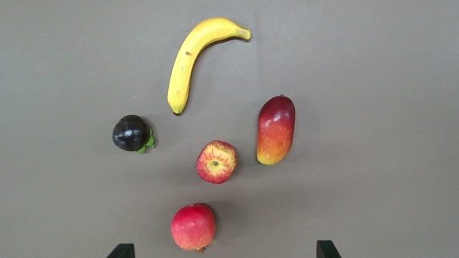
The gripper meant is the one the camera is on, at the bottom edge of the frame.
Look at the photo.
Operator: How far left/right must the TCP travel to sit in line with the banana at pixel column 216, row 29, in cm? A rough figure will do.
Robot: Maybe 4 centimeters left.
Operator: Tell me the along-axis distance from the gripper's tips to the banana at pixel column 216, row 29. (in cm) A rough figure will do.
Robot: The banana at pixel column 216, row 29 is 36 centimeters ahead.
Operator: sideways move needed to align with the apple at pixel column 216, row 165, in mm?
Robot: For the apple at pixel column 216, row 165: 43 millimeters left.
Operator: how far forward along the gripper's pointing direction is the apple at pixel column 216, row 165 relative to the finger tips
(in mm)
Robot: It's 347 millimeters.
